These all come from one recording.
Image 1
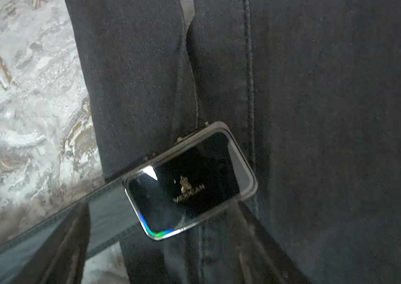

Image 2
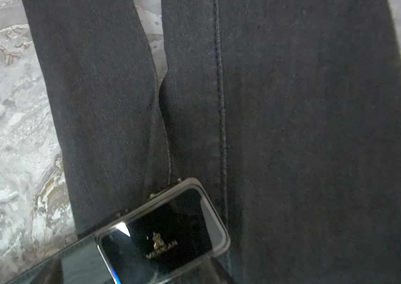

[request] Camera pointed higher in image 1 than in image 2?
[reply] No
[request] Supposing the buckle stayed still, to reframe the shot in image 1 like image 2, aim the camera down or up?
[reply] Up
